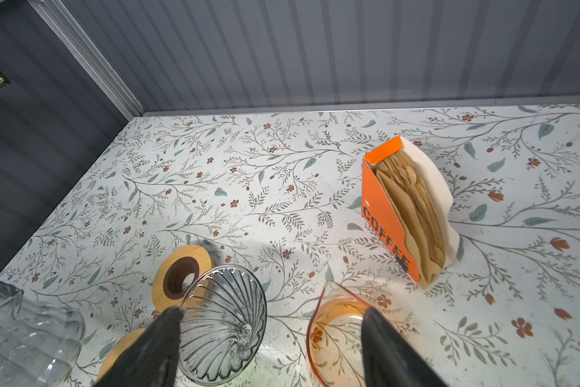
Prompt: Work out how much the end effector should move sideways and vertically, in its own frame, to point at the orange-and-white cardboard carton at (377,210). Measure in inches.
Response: right by 5.4in, then down by 3.8in

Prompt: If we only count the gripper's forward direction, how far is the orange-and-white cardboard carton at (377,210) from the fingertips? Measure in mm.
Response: approximately 206mm

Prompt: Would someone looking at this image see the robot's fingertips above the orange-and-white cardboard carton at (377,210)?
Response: no

